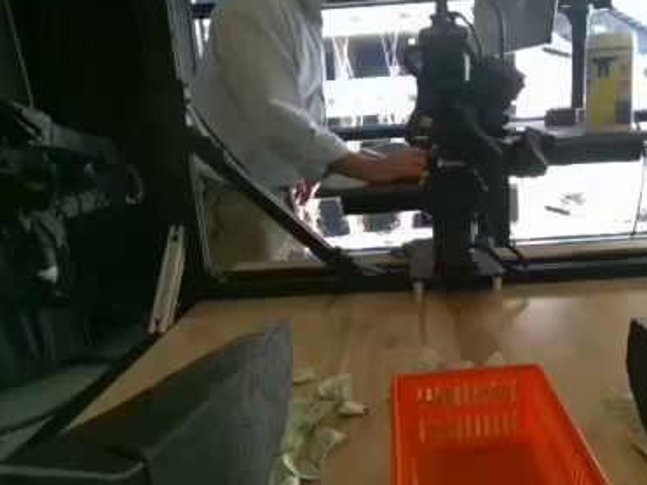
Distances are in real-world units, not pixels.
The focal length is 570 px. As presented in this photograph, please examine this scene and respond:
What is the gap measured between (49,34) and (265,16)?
141.9 centimetres

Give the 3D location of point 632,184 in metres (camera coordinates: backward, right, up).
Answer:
(-2.334, 1.366, 0.260)

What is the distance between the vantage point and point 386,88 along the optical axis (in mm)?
2684

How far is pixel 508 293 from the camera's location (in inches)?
27.49

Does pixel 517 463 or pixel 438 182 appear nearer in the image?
pixel 517 463

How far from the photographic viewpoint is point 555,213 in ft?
8.14

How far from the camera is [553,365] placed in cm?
51.4

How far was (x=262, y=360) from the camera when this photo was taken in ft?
0.30

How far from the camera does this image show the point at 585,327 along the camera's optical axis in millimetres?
582

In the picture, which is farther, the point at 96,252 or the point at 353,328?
the point at 96,252

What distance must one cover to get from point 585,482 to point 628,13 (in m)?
2.85

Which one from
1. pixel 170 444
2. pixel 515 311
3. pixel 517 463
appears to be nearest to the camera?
pixel 170 444

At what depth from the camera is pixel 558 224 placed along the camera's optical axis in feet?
8.14

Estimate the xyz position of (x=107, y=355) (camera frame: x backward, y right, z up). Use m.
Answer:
(-0.655, -0.230, -0.122)

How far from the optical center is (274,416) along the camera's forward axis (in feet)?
0.32

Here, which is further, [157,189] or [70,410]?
[157,189]

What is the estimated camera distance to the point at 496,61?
595mm

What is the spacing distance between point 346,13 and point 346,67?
24.6 cm

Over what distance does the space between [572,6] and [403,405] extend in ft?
4.18

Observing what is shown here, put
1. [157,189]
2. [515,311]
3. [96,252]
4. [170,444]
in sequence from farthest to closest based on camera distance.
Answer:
[96,252], [157,189], [515,311], [170,444]

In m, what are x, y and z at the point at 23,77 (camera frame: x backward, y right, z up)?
(-2.061, -0.989, 0.552)

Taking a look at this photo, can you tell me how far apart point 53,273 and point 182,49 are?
36.9cm

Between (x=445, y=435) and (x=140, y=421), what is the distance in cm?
38.5
